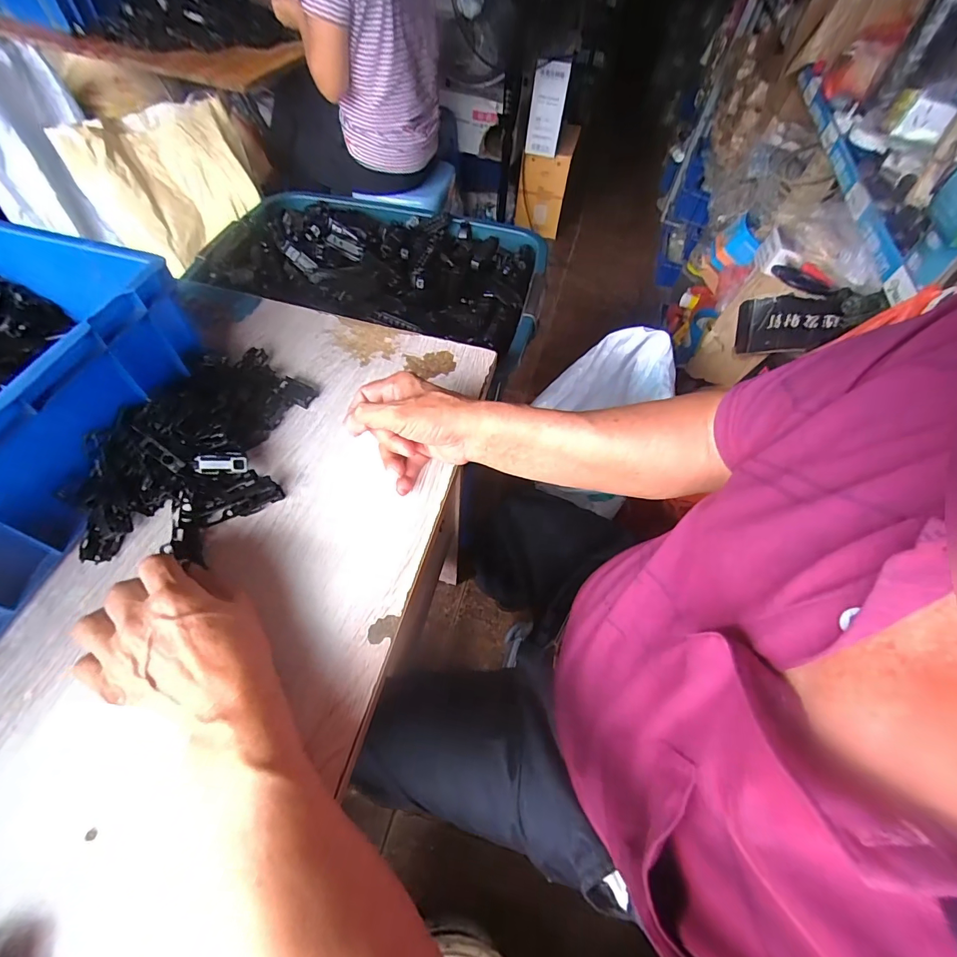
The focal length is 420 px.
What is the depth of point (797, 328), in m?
0.707
